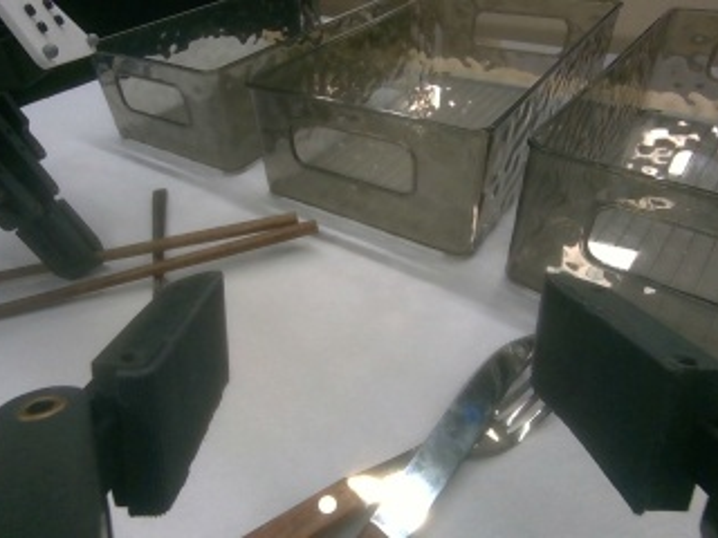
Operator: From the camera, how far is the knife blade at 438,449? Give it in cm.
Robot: 18.0 cm.
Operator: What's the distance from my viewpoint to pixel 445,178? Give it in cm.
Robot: 24.4 cm.
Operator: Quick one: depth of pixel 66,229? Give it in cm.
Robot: 25.3 cm.
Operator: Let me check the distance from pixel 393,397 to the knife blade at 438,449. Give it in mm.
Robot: 34 mm.
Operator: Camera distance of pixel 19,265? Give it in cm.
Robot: 28.7 cm.
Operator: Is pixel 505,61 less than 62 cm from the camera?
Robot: Yes.
